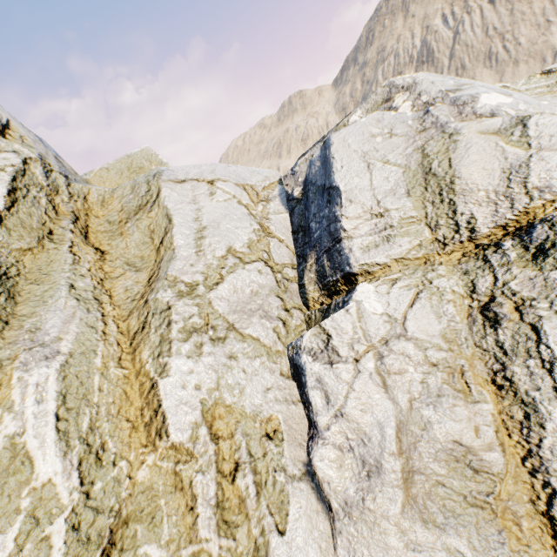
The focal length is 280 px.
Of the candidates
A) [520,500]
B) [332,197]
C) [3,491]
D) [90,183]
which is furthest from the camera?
[90,183]

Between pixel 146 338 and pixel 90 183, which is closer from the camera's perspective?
pixel 146 338

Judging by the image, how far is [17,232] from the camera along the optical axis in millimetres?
4348

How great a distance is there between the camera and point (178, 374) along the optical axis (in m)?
3.76

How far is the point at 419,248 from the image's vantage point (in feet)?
13.8

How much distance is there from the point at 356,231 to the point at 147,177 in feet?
15.5

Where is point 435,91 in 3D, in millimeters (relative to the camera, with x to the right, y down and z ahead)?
(2948, -3503, 5227)

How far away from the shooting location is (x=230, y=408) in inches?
147

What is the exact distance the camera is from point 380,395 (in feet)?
11.4

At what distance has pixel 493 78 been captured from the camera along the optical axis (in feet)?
139

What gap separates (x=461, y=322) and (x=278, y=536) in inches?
131

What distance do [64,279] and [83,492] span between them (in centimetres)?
290

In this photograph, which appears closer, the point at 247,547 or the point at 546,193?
the point at 247,547

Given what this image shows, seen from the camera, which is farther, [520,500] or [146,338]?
[146,338]

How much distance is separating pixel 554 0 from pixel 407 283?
63.8 m

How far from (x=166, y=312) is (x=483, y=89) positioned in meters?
6.70

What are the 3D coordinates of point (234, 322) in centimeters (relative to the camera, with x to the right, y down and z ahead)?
(-73, 73, 462)

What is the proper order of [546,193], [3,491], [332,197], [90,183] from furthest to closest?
1. [90,183]
2. [332,197]
3. [546,193]
4. [3,491]

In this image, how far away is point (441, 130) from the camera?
465 cm

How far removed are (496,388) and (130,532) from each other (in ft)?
14.3

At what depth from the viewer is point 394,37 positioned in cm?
6444

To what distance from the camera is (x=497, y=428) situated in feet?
10.0

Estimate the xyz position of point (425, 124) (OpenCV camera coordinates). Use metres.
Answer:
(2.57, -2.70, 4.89)
